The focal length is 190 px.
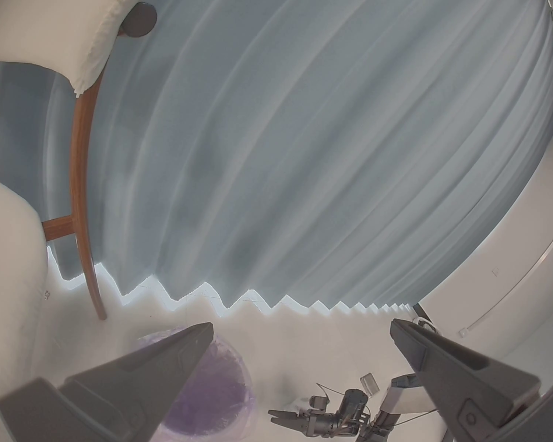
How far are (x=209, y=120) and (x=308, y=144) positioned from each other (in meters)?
0.238

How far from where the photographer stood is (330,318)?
1.011 metres

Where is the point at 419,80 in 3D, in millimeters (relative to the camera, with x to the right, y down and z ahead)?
(321, -337, 310)

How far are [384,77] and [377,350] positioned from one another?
1.370 m

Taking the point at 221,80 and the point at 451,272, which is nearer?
the point at 221,80

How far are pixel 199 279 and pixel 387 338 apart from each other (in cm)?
132.1

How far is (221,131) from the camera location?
14.65 inches

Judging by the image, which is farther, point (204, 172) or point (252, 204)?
point (252, 204)

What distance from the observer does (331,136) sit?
43.0 cm

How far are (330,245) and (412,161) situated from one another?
395 millimetres

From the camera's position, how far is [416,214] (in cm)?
68.6

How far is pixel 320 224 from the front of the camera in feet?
2.169

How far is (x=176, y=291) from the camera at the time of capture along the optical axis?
59.1 centimetres

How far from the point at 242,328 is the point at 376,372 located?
0.806m

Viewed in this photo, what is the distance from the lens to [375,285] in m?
1.007

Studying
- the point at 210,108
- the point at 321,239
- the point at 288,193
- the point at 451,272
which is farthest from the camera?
the point at 451,272

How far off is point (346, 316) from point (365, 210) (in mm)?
846

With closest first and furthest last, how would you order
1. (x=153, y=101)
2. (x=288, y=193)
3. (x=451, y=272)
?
1. (x=153, y=101)
2. (x=288, y=193)
3. (x=451, y=272)

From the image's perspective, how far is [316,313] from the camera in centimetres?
99.9

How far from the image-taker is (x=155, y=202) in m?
0.425

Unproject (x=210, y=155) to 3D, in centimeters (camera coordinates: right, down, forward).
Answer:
(-14.4, -14.2, 40.0)

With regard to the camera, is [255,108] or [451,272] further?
[451,272]

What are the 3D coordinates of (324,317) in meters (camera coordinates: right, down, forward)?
(0.271, 0.557, 1.000)
